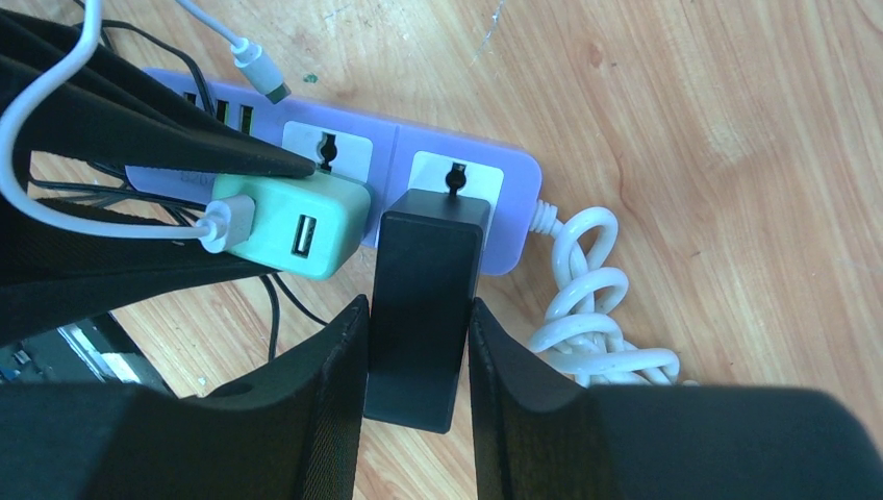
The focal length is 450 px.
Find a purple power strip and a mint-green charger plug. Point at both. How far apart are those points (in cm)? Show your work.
Purple power strip: at (400, 140), depth ≈ 16.3 cm
Mint-green charger plug: at (310, 210), depth ≈ 12.6 cm
Difference across the image ≈ 3.6 cm
Depth difference = 16.3 − 12.6 = 3.7 cm
Total distance = √(difference across the image² + depth difference²) = √(3.6² + 3.7²) = 5.2 cm
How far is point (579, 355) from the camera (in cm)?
19.0
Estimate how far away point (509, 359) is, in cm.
9.0
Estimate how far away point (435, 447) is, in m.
0.24
